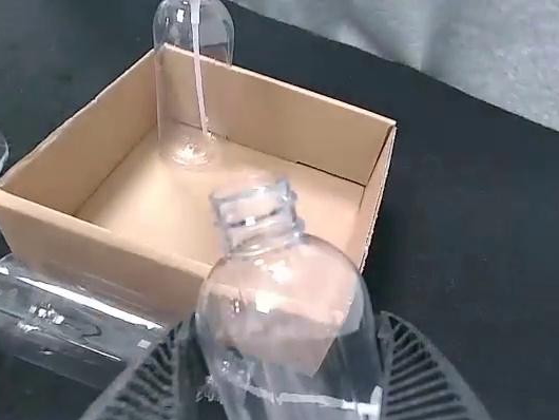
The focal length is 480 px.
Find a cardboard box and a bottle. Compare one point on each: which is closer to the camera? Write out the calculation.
Cardboard box: at (92, 203), depth ≈ 27.4 cm
Bottle: at (286, 319), depth ≈ 10.7 cm
Depths: 10.7 < 27.4
Answer: bottle
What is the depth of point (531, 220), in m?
0.329
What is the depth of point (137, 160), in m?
0.302
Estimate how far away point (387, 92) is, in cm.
40.0
